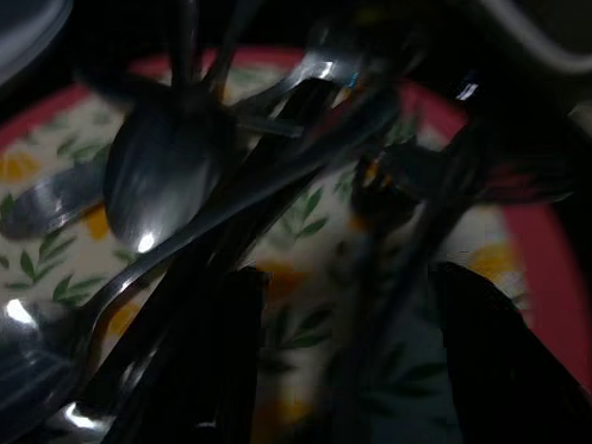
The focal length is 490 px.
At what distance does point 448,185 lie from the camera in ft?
0.56

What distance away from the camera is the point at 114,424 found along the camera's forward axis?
0.12m

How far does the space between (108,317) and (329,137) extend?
0.309 feet

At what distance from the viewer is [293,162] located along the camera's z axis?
0.17 metres

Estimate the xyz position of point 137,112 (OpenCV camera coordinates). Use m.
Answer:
(-0.060, -0.042, 0.183)

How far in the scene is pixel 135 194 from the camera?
162 mm

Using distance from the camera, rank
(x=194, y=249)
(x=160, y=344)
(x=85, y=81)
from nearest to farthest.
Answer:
(x=160, y=344) → (x=194, y=249) → (x=85, y=81)

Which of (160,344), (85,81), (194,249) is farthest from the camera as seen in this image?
(85,81)

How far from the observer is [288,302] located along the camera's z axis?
0.495 feet

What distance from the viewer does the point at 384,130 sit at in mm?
182

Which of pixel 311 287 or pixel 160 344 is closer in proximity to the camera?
pixel 160 344

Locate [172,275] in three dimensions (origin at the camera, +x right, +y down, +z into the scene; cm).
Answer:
(-3.6, 1.6, 14.4)

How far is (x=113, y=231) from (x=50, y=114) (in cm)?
6.4

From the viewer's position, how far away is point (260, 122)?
183 millimetres

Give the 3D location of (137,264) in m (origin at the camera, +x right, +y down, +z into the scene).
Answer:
(-0.050, 0.013, 0.153)

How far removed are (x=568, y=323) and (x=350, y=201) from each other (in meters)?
0.08

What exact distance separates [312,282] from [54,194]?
92 mm

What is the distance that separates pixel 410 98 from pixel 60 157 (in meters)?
0.14

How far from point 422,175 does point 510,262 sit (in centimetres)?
4.1

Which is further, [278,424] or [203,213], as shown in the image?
[203,213]

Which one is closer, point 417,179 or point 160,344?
point 160,344

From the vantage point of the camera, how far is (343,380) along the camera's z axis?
5.39 inches

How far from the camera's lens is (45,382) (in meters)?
0.13
